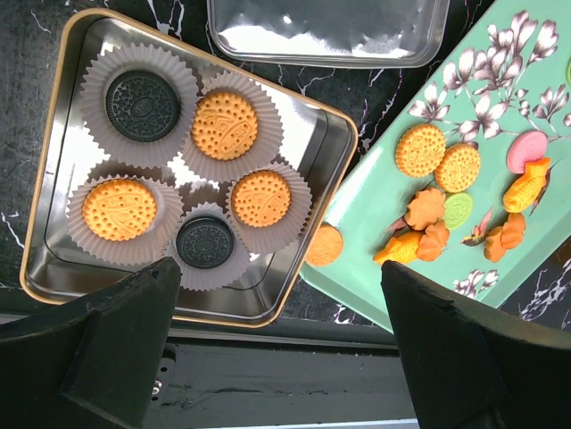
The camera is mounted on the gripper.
Question: Do you disagree or agree: the gripper isn't to the right of the round black cookie near column 141, row 103 in the wrist camera image.
Answer: Disagree

Question: Scanning the photo from top to bottom, which of the round black cookie near column 141, row 103 or the orange cookie near column 119, row 209 would you reach first?
Answer: The round black cookie

Question: Someone facing the camera is told to glance toward the mint-green tray near column 484, row 97. With 12 o'clock straight ahead, should they glance nearer 3 o'clock or 9 o'clock?
Answer: 9 o'clock

